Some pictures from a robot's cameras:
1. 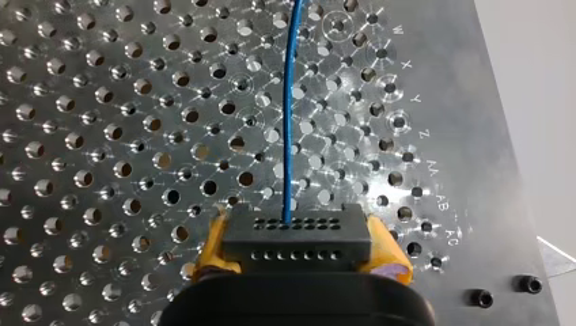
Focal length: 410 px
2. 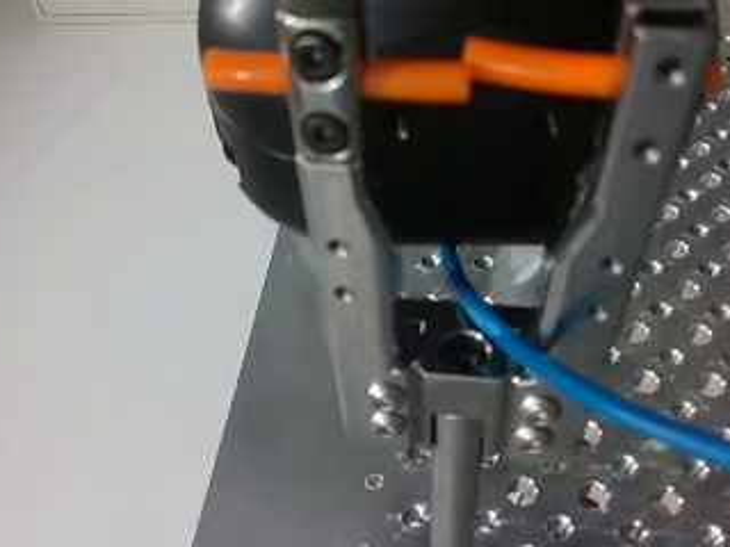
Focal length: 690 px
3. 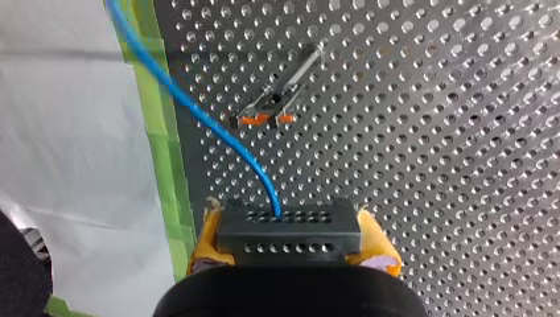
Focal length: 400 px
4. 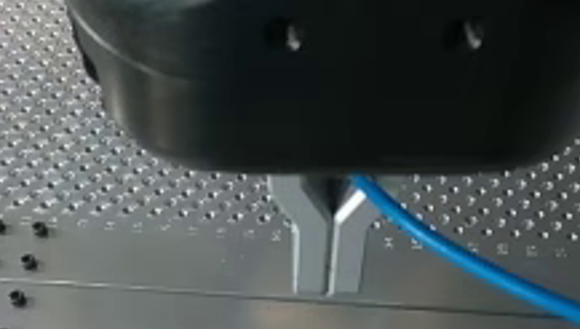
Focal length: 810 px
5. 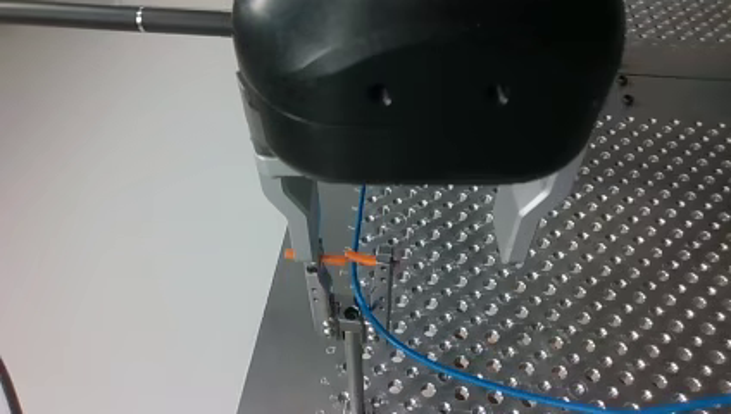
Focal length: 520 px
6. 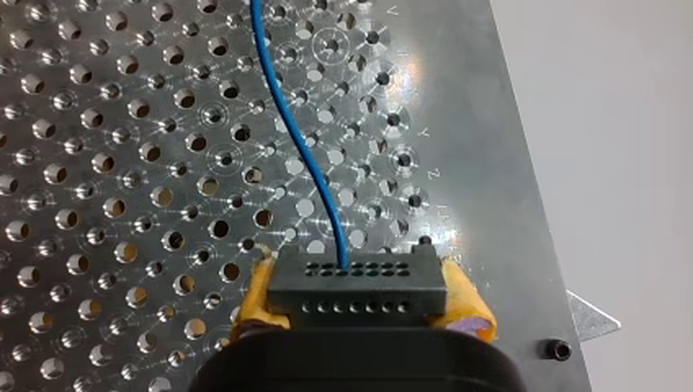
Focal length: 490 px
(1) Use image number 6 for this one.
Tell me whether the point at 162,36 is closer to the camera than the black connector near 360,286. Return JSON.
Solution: {"value": false}
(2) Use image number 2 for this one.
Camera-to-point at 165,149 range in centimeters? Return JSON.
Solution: {"value_cm": 32.8}
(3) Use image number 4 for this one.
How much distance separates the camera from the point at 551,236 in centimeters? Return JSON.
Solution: {"value_cm": 58.4}
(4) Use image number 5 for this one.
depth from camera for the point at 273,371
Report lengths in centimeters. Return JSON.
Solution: {"value_cm": 32.7}
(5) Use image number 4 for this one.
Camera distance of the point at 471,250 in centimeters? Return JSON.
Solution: {"value_cm": 57.4}
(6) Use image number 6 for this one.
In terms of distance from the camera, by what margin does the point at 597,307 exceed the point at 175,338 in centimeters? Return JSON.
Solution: {"value_cm": 4.2}
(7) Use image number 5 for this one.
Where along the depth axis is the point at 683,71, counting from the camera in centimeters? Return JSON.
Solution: {"value_cm": 51.8}
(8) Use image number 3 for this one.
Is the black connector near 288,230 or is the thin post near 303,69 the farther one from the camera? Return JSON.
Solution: {"value": "thin post"}
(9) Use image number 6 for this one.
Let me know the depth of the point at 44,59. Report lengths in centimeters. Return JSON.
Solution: {"value_cm": 21.4}
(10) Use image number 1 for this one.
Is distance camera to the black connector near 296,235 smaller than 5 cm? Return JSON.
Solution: {"value": false}
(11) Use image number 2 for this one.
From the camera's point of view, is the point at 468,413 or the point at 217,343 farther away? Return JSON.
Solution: {"value": "point at 217,343"}
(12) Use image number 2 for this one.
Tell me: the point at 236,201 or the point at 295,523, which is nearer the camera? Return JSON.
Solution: {"value": "point at 295,523"}
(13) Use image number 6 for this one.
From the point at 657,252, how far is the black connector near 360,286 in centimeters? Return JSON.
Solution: {"value_cm": 22.5}
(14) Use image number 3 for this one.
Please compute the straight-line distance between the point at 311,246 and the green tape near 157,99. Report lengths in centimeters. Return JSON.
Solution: {"value_cm": 36.5}
